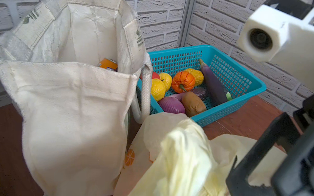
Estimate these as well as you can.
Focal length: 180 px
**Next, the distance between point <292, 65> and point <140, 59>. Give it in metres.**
0.192 metres

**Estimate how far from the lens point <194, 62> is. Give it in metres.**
0.628 metres

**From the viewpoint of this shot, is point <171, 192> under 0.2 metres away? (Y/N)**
Y

